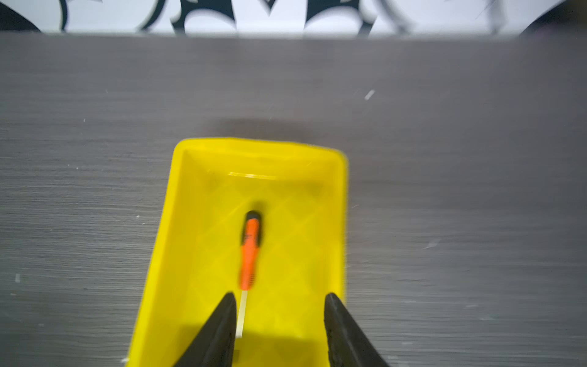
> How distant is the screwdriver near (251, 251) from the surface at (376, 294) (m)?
0.153
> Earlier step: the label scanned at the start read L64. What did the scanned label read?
L64
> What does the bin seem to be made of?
It seems to be made of plastic.
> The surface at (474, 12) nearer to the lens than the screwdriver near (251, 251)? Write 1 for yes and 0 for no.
0
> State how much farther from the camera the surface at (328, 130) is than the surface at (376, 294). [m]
0.056
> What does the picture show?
A robot gripper is over a yellow bin holding an orange and black screwdriver, on a dark gray surface.
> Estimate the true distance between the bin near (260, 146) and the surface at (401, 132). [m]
0.210
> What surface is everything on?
A dark gray, wood-grained surface
